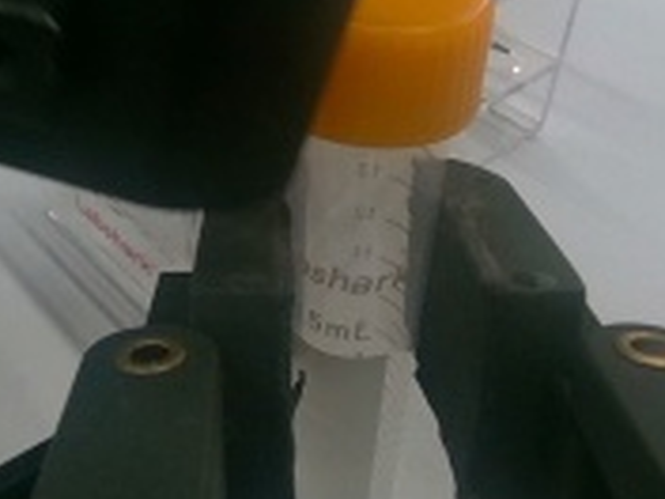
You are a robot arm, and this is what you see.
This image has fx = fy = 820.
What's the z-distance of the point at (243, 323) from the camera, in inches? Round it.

3 inches

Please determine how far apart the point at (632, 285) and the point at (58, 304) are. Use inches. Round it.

7 inches

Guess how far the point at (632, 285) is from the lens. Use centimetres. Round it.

25 centimetres

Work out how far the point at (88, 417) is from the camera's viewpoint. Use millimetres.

62 millimetres

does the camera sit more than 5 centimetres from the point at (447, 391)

yes

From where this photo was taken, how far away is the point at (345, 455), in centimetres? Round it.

10 centimetres

